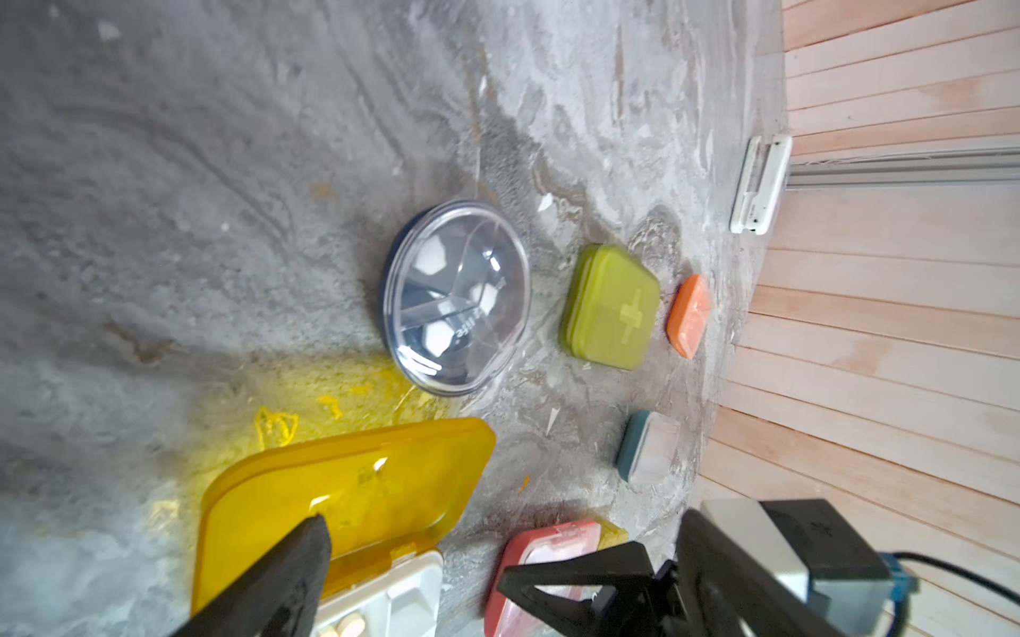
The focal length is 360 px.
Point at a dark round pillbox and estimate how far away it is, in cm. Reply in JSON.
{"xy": [455, 299], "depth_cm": 15.0}
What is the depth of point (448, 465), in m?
0.16
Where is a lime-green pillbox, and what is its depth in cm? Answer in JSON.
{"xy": [610, 309], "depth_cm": 22.3}
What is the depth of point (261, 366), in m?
0.11
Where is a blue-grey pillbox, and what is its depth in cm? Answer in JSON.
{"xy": [649, 448], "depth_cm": 33.4}
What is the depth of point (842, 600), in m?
0.11
